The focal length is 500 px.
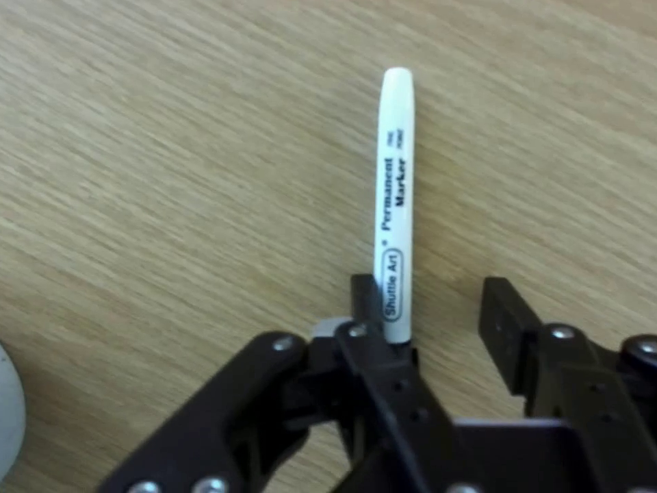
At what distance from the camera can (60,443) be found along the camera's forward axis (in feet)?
0.597

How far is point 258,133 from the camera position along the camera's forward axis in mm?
158

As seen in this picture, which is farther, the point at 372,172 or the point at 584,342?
the point at 372,172

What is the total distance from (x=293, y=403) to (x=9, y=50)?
0.449ft

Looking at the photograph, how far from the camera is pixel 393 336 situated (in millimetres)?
157

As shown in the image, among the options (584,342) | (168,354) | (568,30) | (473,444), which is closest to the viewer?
(473,444)

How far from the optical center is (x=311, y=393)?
11.7 centimetres

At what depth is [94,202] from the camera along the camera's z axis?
0.165m

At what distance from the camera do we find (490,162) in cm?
15.6

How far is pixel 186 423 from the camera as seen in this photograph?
0.306ft

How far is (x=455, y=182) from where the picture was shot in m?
0.158

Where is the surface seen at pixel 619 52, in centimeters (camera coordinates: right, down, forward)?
(8.8, -5.8, 14.9)

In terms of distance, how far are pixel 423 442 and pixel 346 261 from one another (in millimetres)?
90

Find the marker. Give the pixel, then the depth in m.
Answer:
(396, 192), 0.152 m

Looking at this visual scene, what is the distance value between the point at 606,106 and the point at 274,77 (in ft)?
0.336

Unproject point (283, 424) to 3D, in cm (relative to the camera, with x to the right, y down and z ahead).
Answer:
(-1.0, 4.1, 11.7)

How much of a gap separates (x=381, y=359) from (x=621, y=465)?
0.049m
